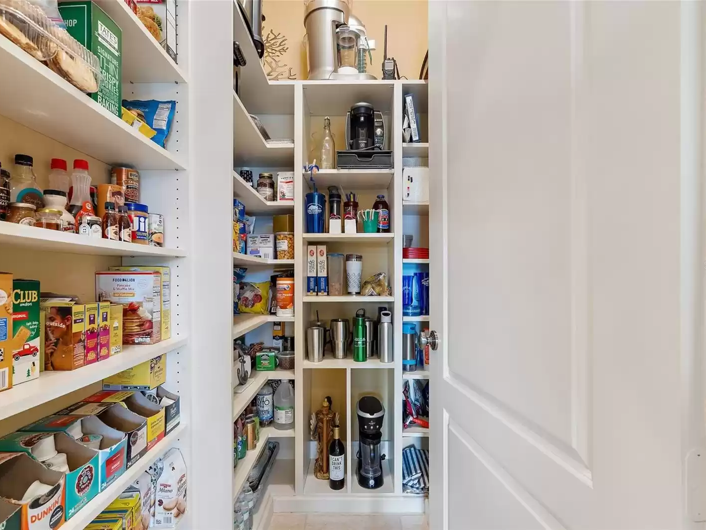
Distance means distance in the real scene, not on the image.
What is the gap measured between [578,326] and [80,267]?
3.92 ft

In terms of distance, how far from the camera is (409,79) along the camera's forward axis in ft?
6.97

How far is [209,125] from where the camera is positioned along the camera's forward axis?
1.13 meters

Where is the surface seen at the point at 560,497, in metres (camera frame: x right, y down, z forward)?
(0.34, 0.38, 0.57)

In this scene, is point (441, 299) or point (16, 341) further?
point (441, 299)

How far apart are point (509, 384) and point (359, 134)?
5.08ft

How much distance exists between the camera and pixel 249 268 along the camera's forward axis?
2.04 meters

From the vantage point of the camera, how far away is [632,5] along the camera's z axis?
45 cm

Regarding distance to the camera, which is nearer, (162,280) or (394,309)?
(162,280)

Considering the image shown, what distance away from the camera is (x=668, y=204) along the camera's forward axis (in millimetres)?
411

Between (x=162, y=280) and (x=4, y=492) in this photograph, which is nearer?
(x=4, y=492)

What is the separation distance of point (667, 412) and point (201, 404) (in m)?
1.17

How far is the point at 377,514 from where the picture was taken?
1.80 m

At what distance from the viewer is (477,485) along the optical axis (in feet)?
2.67

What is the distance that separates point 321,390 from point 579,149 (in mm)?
1949

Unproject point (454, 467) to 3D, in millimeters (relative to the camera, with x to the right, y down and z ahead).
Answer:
(280, 561, 957)

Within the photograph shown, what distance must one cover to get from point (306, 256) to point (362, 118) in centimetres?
81

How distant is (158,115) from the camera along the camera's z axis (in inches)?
41.5

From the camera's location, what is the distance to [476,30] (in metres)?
0.82

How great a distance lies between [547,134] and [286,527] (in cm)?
201

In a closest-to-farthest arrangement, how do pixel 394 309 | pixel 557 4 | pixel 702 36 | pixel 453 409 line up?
pixel 702 36 < pixel 557 4 < pixel 453 409 < pixel 394 309

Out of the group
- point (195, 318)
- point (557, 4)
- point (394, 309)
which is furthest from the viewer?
point (394, 309)

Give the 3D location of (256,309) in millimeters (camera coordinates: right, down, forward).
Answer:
(-528, 240, 1879)
